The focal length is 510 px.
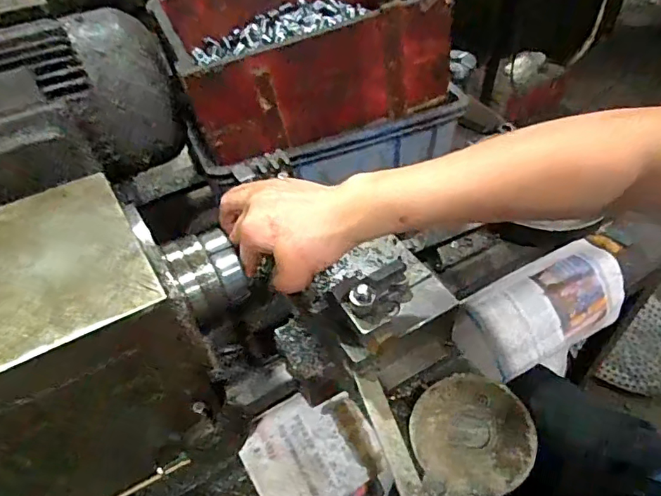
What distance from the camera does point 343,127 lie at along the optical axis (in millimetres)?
727

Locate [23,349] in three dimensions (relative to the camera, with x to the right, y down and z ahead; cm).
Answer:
(-18.7, 6.4, 31.9)

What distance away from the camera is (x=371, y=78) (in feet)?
2.261

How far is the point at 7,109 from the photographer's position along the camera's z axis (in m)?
0.588

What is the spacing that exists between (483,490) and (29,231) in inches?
15.19

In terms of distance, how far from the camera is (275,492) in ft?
1.736

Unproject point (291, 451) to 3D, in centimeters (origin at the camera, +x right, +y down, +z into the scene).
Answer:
(-4.2, 22.4, 54.3)

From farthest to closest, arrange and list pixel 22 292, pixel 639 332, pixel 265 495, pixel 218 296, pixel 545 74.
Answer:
1. pixel 545 74
2. pixel 639 332
3. pixel 265 495
4. pixel 218 296
5. pixel 22 292

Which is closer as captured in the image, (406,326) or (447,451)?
(447,451)

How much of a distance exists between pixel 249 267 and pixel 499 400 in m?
0.238

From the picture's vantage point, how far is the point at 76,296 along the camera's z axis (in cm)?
34.7

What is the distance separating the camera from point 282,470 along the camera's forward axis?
536 mm

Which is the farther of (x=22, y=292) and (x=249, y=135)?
(x=249, y=135)

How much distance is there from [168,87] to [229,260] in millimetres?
315

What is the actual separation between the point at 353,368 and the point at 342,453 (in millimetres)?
174

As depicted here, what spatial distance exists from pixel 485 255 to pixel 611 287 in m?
0.229

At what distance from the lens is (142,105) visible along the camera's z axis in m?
0.650

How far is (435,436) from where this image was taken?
0.391m

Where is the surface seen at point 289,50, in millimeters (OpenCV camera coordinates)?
(-46, -231, 636)

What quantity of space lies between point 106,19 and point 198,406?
484mm

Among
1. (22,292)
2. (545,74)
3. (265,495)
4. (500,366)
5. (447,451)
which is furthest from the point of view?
(545,74)

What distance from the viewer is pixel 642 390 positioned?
1.346m
